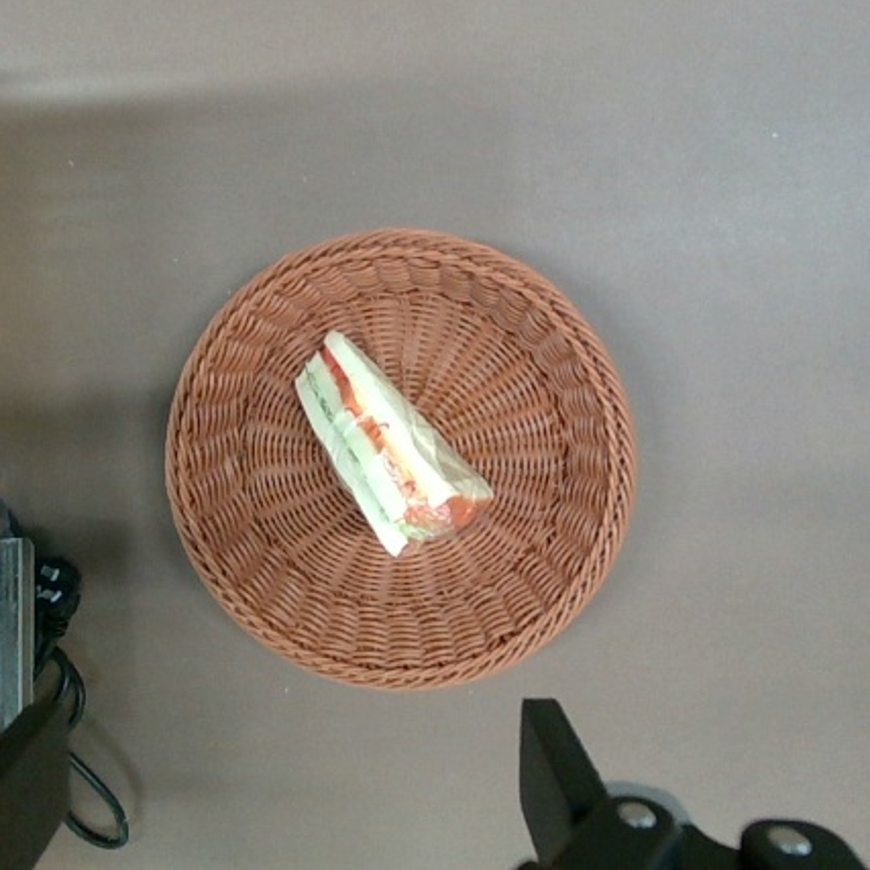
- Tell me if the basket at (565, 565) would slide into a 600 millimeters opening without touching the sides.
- yes
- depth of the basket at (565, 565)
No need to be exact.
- It's roughly 51 centimeters from the lens.
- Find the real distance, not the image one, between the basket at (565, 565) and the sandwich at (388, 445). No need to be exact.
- They're about 16 centimeters apart.
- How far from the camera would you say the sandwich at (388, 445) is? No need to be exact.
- The camera is 44 centimeters from the sandwich at (388, 445).
